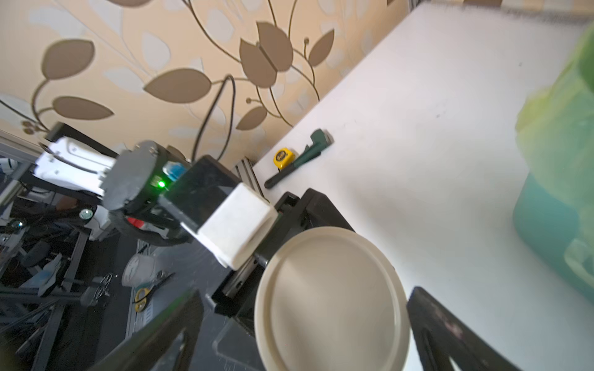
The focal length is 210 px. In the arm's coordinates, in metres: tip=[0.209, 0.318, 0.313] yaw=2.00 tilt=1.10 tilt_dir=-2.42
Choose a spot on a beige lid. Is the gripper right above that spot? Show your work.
Beige lid: at (331, 317)
Going straight down, the gripper lands at: (323, 303)
Error right in the image ≈ 0.002 m
Error up in the image ≈ -0.007 m
Image right, in the arm's axes = (cos(yaw), sin(yaw)) = (cos(2.00), sin(2.00)) = (-0.416, 0.909)
Image up, in the arm's axes = (-sin(yaw), cos(yaw)) = (-0.909, -0.416)
Move = error right × image right + error up × image up = 0.002 × (-0.416, 0.909) + (-0.007) × (-0.909, -0.416) = (0.006, 0.005) m
Target = tip + move = (0.209, 0.318) + (0.006, 0.005) = (0.215, 0.323) m
Length of the move = √(0.006² + 0.005²) = 0.008 m
Lined up (within 0.02 m)? 0.008 < 0.02, so yes
